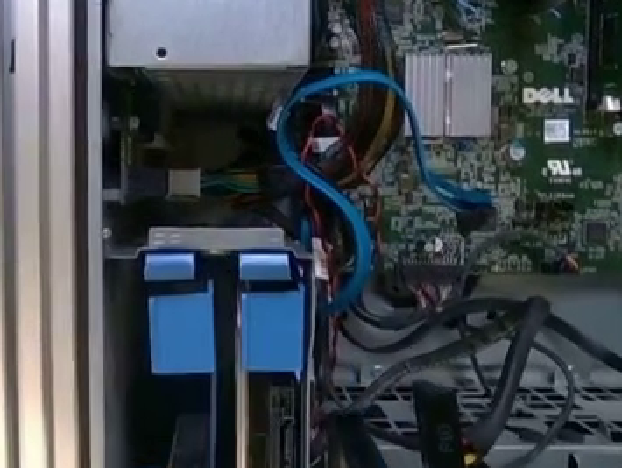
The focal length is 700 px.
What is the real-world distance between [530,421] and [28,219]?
0.884 feet

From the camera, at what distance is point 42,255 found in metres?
0.362

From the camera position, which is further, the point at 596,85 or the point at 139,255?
the point at 596,85

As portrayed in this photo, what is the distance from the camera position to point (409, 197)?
0.368 metres

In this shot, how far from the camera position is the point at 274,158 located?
31.9 centimetres

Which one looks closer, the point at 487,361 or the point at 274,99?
the point at 274,99

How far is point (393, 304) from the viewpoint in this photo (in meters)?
0.374

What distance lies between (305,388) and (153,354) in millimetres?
53

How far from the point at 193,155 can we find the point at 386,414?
0.158 meters

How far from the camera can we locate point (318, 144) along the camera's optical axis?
12.68 inches

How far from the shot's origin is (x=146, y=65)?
207 mm

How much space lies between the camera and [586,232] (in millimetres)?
383

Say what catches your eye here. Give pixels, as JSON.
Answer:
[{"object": "blue data cable", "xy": [346, 79]}]

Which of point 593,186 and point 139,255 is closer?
point 139,255

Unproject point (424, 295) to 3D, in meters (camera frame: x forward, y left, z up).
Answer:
(0.368, -0.057, -0.031)

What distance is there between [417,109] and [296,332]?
174 millimetres

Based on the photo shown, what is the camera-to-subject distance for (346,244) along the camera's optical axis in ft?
1.011

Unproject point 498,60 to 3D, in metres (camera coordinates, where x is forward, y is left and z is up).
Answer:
(0.369, -0.094, 0.089)
